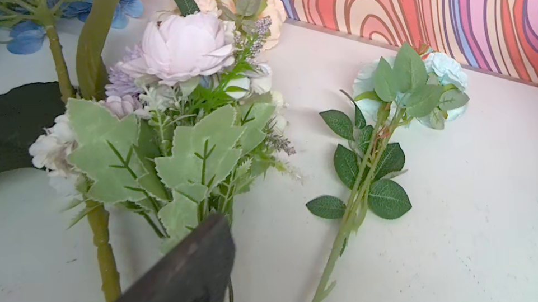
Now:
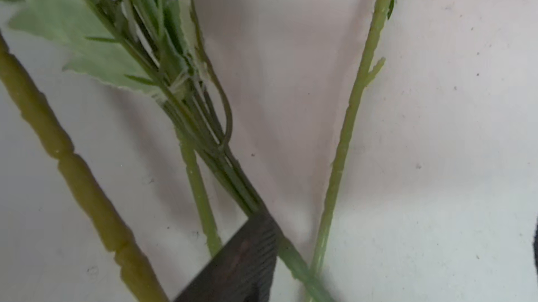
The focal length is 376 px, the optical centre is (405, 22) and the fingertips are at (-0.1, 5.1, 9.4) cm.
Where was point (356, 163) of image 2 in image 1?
out of view
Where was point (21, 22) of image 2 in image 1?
[160, 212]
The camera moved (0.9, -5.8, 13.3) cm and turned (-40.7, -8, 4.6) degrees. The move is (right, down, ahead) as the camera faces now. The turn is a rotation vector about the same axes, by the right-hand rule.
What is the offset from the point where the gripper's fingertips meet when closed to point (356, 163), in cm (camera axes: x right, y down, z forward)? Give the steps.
Match in image 1: out of view, so can't triangulate
Depth by eye ~ 17.4 cm
Right of the camera ~ -2.3 cm
Down from the camera ~ 6.1 cm
From the fingertips = (right, down, depth) - fingertips = (-2.3, 6.1, 17.4) - (-0.1, 5.1, 9.4) = (-2.2, 1.0, 8.0) cm
If I closed now, would that point be between the fingertips? no
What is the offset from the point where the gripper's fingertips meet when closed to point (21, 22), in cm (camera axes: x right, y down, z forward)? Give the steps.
Match in image 1: (160, 212)
Lens distortion: small
With the camera's turn undone = (160, 212) rotated by (40.7, 8, -4.6) degrees = (251, -60)
Parallax in x = 251 - 21 = 230 px
Pixels from centre = 251 - 405 = -154 px
Depth = (focal length * move right - pixels from centre * move ahead) / parallax = (376 * 0.9 - (-154) * 13.3) / 230 = (338.4 - (-2048.2)) / 230 = 2386.6 / 230 = 10.4 cm
Right of the camera = (x - centre x) * depth / focal length = (21 - 405) * 10.4 / 376 = -10.6 cm
Down from the camera = (y - centre y) * depth / focal length = (22 - 22) * 10.4 / 376 = 0.0 cm
From the fingertips = (right, down, depth) - fingertips = (-10.6, 0.0, 10.4) - (-0.1, 5.1, 9.4) = (-10.5, -5.1, 1.0) cm
If I closed now, would that point be between the fingertips? no
